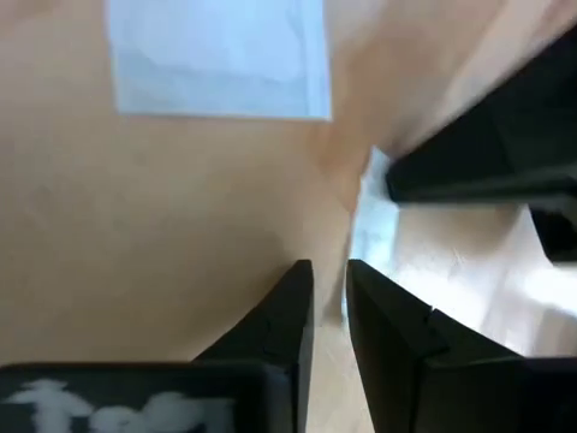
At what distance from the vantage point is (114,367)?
0.036m

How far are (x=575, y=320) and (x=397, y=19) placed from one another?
0.242 metres

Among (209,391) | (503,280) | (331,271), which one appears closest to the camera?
(209,391)

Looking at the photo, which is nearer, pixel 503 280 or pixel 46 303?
pixel 46 303

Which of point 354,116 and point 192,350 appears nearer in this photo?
point 192,350

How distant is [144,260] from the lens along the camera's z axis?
0.079 metres

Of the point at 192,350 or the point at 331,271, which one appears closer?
the point at 192,350

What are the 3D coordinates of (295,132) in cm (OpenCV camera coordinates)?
(0.2, -2.2, 10.1)

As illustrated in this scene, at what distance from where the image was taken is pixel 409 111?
132 mm

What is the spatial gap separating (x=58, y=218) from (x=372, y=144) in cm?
8.6

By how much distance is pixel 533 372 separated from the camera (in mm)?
35

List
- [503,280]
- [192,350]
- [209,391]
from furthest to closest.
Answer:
[503,280] > [192,350] > [209,391]

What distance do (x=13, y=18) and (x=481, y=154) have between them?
120 millimetres

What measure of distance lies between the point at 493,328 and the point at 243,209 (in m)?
0.145

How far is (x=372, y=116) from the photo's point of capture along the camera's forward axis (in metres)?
0.120

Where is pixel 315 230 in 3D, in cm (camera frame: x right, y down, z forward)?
(0.7, 0.4, 10.7)

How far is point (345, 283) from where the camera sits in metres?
0.114

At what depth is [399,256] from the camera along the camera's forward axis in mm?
131

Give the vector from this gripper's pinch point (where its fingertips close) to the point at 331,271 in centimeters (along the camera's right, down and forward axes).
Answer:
(-0.2, -0.3, 0.2)

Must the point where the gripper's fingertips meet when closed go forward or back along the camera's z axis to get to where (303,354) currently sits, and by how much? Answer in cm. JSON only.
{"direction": "back", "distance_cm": 4.1}

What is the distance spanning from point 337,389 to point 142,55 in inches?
3.92

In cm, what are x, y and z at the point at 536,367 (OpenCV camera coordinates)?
(2.3, 1.4, 3.5)

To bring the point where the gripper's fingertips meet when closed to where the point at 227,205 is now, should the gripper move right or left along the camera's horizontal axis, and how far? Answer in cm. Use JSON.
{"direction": "left", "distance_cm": 2.8}

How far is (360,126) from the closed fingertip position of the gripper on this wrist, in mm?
46

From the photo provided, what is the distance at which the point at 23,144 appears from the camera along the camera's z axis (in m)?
0.066

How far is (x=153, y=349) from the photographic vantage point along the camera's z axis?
8.1 centimetres

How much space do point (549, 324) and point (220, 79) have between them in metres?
0.235
